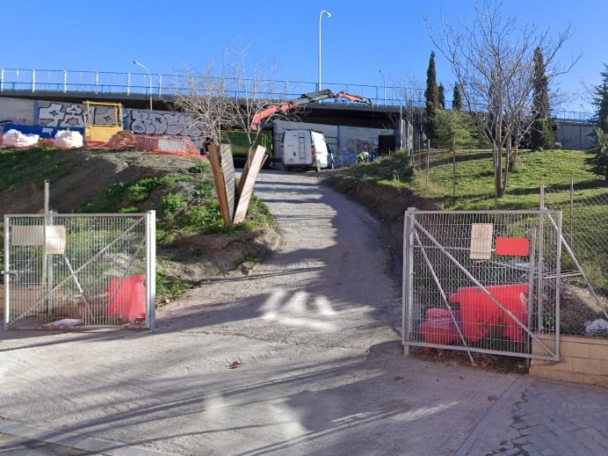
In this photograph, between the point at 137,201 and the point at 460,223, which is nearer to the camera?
the point at 460,223

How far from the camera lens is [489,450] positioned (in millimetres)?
4692

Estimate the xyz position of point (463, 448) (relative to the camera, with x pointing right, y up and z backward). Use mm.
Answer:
(1287, -1778, -4733)

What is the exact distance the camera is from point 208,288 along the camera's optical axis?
1134 cm

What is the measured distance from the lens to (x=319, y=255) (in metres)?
13.0

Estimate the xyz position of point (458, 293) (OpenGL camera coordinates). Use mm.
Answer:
(1939, -816, -7354)

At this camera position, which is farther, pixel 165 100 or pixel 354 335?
pixel 165 100

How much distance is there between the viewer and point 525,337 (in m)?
6.65

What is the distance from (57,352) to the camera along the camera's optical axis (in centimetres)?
806

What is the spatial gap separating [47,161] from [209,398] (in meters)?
19.8

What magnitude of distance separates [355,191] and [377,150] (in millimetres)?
22059

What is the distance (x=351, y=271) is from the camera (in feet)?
38.3

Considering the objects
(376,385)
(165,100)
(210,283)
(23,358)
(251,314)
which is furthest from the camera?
(165,100)

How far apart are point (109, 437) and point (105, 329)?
4.01m

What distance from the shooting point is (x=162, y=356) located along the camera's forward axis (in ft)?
25.1

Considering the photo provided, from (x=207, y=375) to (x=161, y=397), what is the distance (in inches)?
30.1

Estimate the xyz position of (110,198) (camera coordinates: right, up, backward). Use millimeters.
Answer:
(-5569, 863, -17112)

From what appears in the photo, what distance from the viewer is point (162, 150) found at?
81.1 ft

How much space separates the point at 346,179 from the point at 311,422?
1901 cm

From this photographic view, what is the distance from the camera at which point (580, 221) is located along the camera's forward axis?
34.9 feet

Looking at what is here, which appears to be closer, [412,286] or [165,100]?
[412,286]

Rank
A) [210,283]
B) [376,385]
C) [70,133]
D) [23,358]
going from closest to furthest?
[376,385], [23,358], [210,283], [70,133]

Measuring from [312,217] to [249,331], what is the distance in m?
8.63
